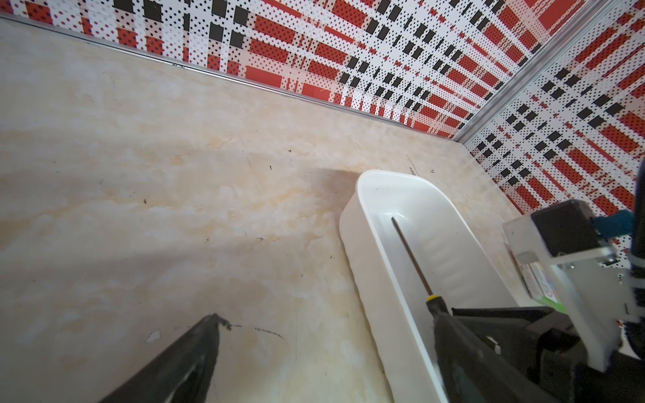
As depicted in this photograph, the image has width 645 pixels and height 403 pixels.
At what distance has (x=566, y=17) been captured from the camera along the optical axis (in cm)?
55.0

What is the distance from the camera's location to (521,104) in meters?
0.668

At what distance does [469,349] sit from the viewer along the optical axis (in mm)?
72

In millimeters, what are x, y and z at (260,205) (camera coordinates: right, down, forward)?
(-74, 7, 258)

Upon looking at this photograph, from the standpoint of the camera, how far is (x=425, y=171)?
50.0 cm

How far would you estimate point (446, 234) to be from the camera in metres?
0.315

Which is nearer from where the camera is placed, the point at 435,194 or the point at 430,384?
the point at 430,384

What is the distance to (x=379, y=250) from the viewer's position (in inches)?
7.95

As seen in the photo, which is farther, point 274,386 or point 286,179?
point 286,179

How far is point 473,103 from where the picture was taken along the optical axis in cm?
69.3

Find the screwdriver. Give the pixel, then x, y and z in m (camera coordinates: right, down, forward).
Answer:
(412, 257), at (0.118, 0.075, 0.307)

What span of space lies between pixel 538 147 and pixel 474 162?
16.0 centimetres

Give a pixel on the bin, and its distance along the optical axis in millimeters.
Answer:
[367,251], 222 millimeters

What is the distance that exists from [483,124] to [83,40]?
959mm

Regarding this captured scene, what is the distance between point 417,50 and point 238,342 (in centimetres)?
59.3

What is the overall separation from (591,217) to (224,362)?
263mm

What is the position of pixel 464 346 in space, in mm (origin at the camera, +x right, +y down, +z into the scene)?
(46, 45, 74)

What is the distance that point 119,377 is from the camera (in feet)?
0.454

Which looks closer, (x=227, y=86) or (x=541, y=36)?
(x=227, y=86)
